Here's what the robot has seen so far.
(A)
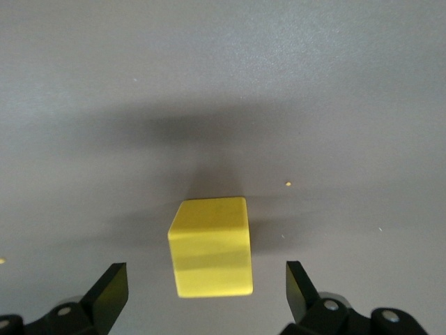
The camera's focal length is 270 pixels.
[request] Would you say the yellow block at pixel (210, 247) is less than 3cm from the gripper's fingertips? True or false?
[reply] true
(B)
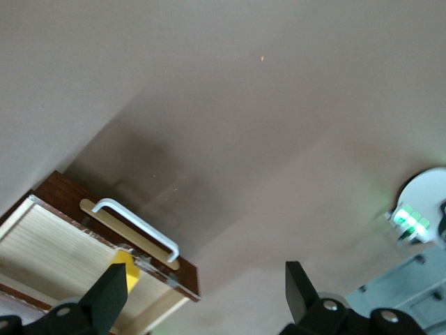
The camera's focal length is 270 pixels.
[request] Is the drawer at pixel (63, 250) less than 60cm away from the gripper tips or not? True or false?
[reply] true
